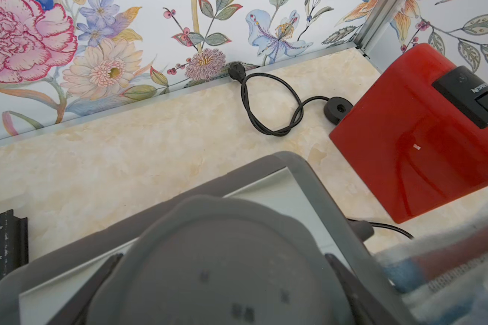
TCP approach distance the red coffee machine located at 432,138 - 23 cm.
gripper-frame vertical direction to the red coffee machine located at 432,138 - Down.
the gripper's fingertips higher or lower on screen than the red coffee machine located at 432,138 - Lower.
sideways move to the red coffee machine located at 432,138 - Right 28 cm.
